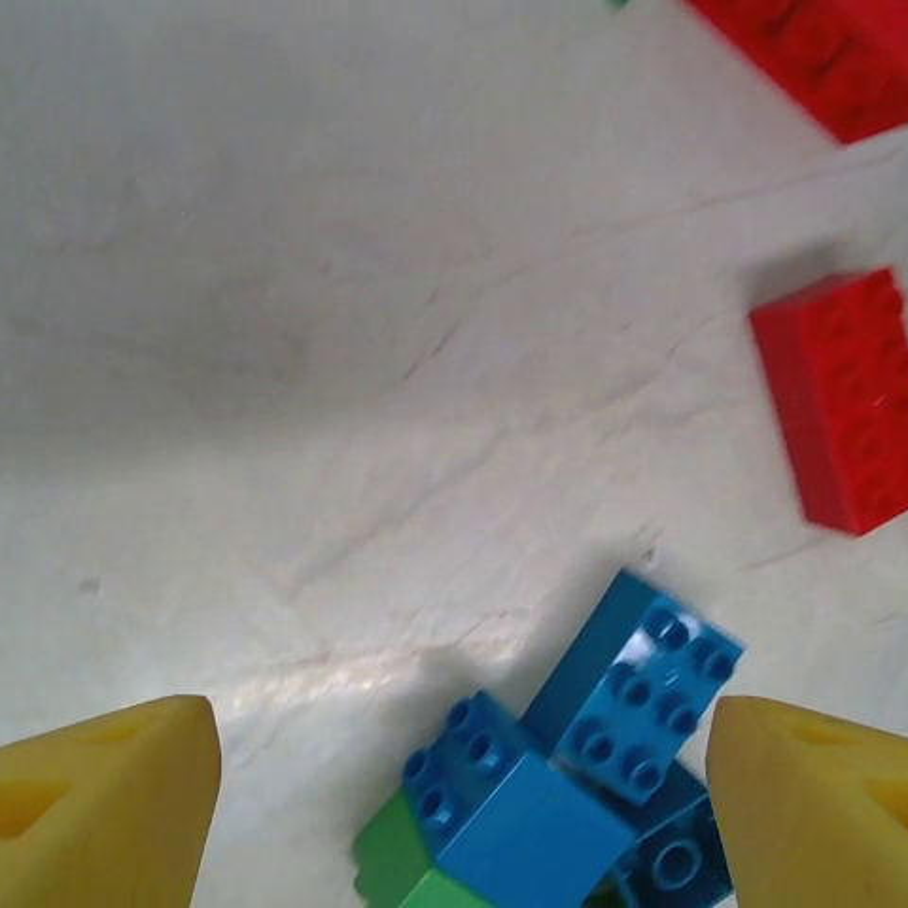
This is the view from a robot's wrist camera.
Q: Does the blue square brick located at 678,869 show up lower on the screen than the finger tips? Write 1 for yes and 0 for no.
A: 1
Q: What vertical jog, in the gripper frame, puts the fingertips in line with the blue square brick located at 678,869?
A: down by 10.6 centimetres
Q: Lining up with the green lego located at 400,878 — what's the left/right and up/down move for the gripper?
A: left by 1.4 centimetres, down by 8.3 centimetres
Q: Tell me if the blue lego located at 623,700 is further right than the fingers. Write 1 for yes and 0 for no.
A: 1
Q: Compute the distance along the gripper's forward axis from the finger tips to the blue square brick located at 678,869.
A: 5.6 centimetres
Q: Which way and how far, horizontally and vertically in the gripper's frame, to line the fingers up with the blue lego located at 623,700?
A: right by 3.8 centimetres, down by 5.6 centimetres
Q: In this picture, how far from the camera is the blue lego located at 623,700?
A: 17.5 centimetres
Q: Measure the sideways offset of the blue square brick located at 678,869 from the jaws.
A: right by 5.6 centimetres
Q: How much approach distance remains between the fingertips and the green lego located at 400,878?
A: 3.7 centimetres
